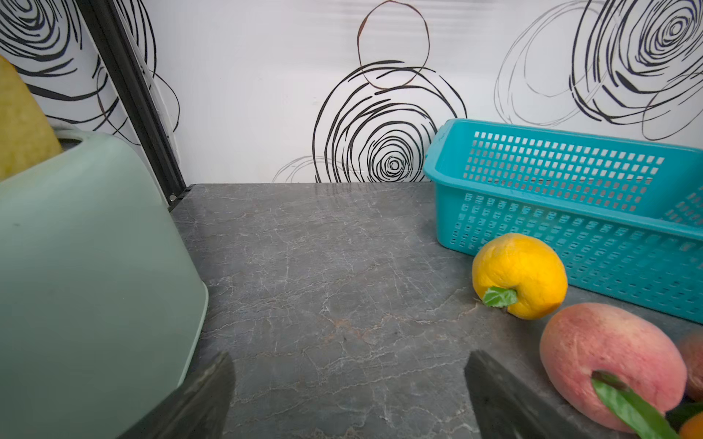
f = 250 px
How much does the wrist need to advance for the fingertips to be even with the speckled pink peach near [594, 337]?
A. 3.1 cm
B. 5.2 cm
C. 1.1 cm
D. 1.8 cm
B. 5.2 cm
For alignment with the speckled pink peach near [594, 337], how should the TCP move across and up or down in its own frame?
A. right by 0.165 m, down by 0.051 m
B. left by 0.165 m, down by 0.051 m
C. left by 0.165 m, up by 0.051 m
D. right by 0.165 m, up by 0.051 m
A. right by 0.165 m, down by 0.051 m
